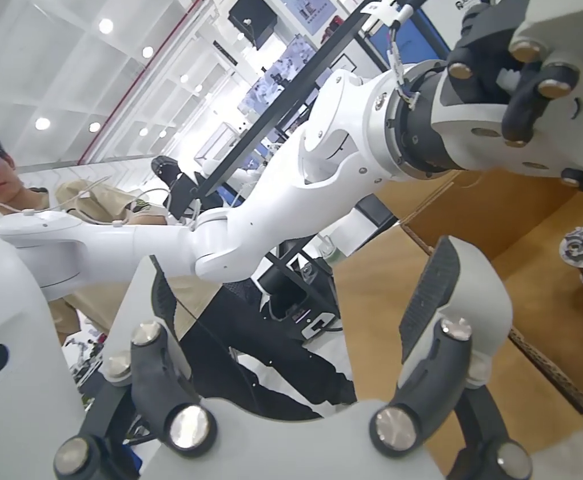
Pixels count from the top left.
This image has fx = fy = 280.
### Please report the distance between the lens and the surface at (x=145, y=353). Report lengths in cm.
about 7.7 cm

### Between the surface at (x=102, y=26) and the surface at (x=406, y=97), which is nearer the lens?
the surface at (x=406, y=97)

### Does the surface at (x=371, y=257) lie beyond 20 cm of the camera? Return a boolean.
true

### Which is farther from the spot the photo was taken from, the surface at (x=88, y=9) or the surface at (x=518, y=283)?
the surface at (x=88, y=9)

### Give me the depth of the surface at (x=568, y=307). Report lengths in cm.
about 28.7 cm

